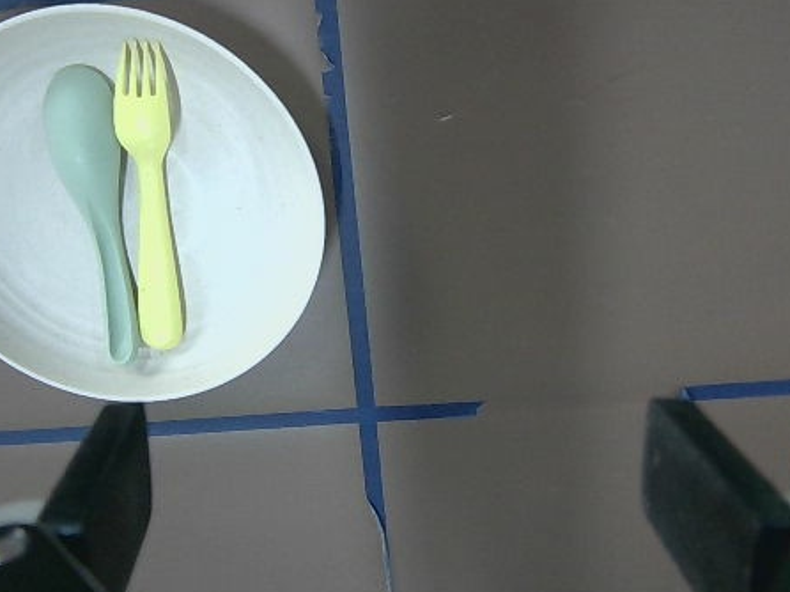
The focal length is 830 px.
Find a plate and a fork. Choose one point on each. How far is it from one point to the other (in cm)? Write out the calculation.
Plate: at (4, 247), depth ≈ 41.6 cm
Fork: at (140, 110), depth ≈ 37.4 cm
Offset in the image plane ≈ 10.0 cm
Depth offset = 41.6 − 37.4 = 4.2 cm
Straight-line distance = √(offset in the image plane² + depth offset²) = √(10.0² + 4.2²) = 10.8 cm
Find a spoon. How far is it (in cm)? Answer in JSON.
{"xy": [78, 98], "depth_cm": 37.7}
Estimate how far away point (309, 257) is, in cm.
39.7
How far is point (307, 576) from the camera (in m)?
0.503
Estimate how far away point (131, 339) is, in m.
0.419
